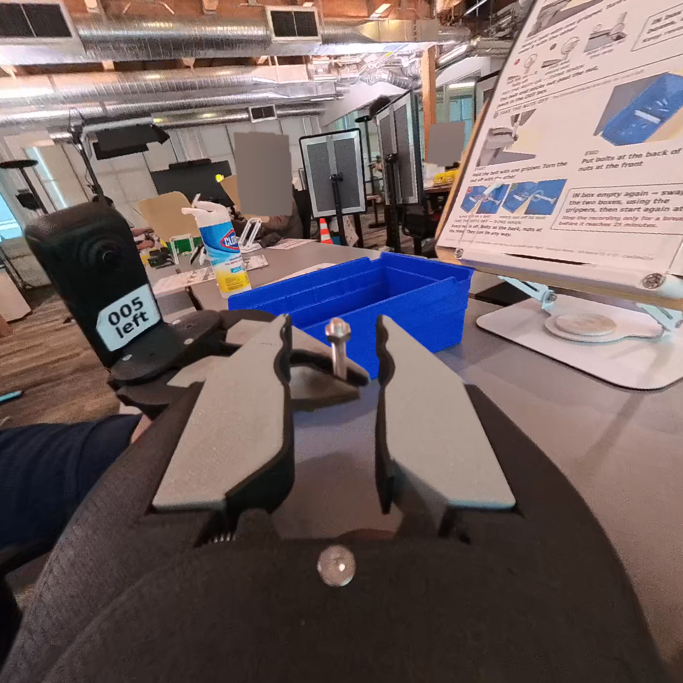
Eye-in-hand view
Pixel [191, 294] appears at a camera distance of 1.00 m.
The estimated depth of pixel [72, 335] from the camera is 3.46 m.
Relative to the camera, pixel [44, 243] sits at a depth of 0.15 m.
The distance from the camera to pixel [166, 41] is 3.48 m.
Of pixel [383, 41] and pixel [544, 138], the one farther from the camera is pixel [383, 41].
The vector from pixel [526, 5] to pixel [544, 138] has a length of 6.65 m.
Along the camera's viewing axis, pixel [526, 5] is 4.62 m out.
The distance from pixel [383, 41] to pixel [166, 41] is 2.93 m.
